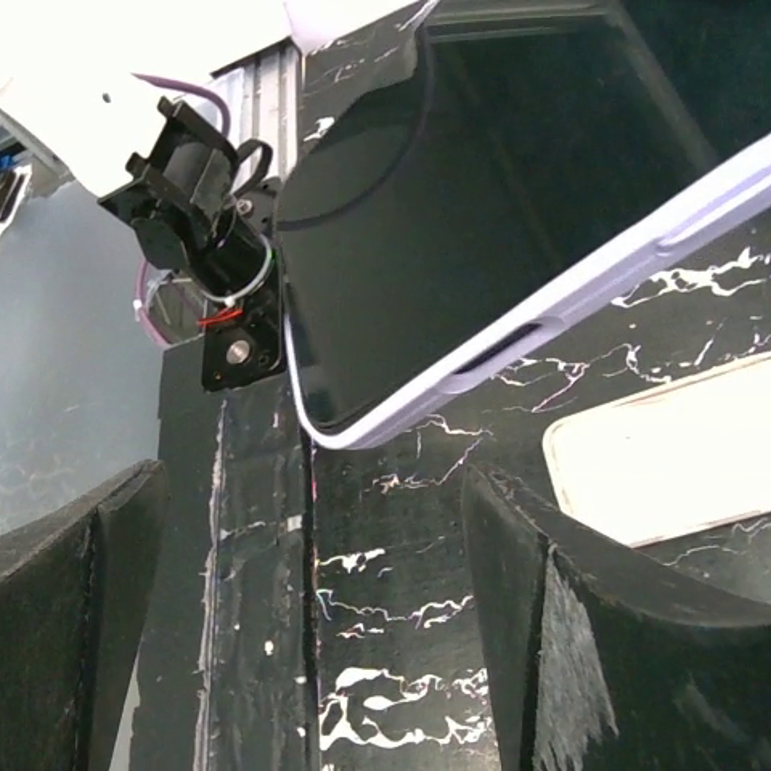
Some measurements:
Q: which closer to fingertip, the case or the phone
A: The phone.
